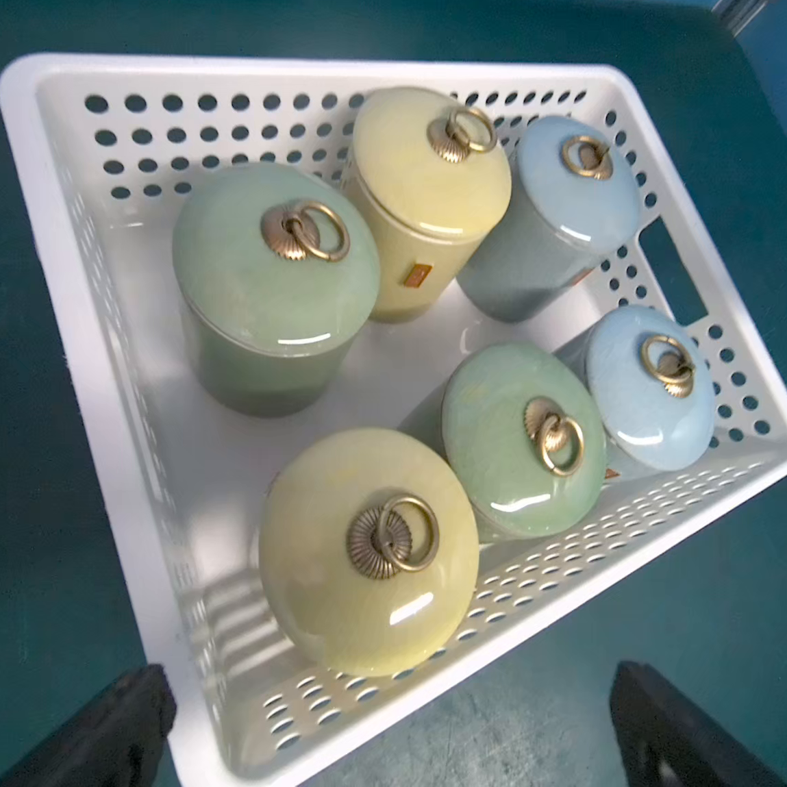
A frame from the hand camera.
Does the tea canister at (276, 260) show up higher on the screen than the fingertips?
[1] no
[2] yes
[2]
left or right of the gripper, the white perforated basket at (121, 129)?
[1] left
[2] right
[1]
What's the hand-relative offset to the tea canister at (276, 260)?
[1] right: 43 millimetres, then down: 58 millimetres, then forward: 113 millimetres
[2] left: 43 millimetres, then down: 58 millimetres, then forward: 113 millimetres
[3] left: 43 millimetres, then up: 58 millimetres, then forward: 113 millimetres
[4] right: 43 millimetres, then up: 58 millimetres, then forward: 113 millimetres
[3]
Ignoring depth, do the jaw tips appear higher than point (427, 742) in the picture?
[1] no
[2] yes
[2]
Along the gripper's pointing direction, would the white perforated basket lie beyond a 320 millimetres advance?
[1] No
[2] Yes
[1]
